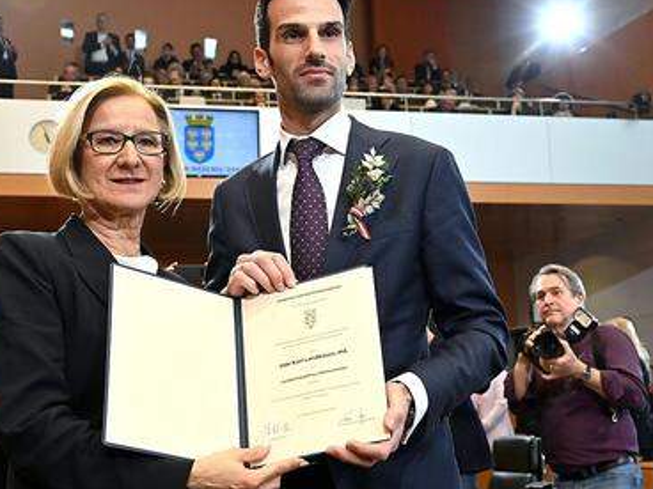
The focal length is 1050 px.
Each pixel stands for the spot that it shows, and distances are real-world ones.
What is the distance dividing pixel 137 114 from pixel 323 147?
12.3 inches

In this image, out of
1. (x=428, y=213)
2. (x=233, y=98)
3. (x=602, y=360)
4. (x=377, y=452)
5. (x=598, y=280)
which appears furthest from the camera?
(x=598, y=280)

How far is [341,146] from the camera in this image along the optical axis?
173 centimetres

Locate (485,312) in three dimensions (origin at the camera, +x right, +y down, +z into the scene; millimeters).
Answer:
(242, 104, 1603)

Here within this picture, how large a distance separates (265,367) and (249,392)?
4cm

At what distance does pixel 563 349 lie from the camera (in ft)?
11.5

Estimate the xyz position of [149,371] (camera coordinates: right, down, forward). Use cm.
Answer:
(-24, 17, 142)

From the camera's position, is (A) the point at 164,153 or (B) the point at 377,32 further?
(B) the point at 377,32

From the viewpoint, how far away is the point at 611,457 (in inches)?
138

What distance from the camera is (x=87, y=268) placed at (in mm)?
1598

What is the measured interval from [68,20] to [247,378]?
12292 millimetres

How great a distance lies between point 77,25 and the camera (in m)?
13.4

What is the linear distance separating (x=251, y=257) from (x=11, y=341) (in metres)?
0.36

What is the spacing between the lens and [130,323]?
143 cm

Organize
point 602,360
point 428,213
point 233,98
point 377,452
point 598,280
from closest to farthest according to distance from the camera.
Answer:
point 377,452, point 428,213, point 602,360, point 233,98, point 598,280

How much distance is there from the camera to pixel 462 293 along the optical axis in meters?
1.60

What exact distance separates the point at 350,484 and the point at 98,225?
0.59 meters

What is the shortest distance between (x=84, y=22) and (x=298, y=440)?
1286 cm

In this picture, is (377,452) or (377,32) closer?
(377,452)

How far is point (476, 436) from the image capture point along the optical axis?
8.68 ft

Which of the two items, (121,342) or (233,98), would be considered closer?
(121,342)

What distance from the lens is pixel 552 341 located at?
11.6 ft

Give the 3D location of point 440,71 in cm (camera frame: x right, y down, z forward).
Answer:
(151, -229, 1382)
